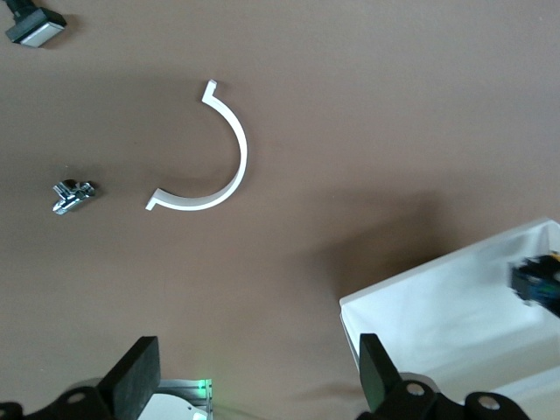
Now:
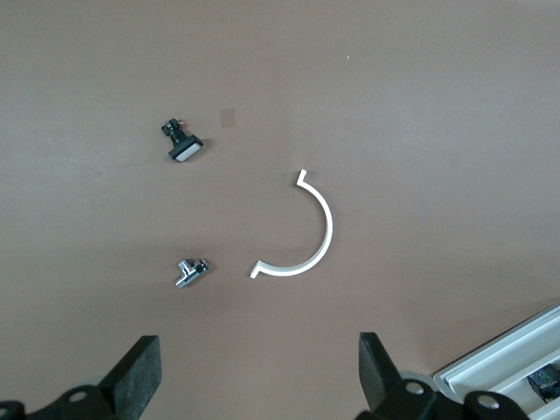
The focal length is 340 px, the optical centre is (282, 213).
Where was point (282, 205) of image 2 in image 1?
[185, 124]
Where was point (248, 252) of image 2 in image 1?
[145, 178]
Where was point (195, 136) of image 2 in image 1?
[49, 9]
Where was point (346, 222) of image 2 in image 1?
[265, 153]
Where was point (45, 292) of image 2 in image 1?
out of view
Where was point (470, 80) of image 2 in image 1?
out of view
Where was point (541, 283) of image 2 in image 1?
[467, 235]
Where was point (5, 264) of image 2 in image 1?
out of view
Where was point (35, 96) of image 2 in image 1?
out of view
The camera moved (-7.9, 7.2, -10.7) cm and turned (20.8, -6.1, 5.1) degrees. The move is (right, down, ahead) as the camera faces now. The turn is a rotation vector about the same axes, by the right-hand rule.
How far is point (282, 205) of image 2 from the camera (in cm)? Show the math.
Match in image 1: (185, 124)
Lens distortion: small
Without the rotation = (185, 124) rotated by (-20.8, 6.1, -5.1) degrees = (223, 257)
Parallax in x = 223 - 282 = -59 px
Pixels from centre = 223 - 282 = -59 px
Depth = (focal length × move right - pixels from centre × move ahead) / parallax = (340 × (-7.9) - (-59) × (-10.7)) / (-59) = (-2686 - 631.3) / (-59) = -3317.3 / (-59) = 56.2 cm
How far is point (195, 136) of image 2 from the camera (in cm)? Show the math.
Match in image 1: (49, 9)
Lens distortion: small
Without the rotation = (49, 9) rotated by (-20.8, 6.1, -5.1) degrees = (113, 174)
Parallax in x = 113 - 195 = -82 px
Pixels from centre = 113 - 282 = -169 px
Depth = (focal length × move right - pixels from centre × move ahead) / parallax = (340 × (-7.9) - (-169) × (-10.7)) / (-82) = (-2686 - 1808.3) / (-82) = -4494.3 / (-82) = 54.8 cm
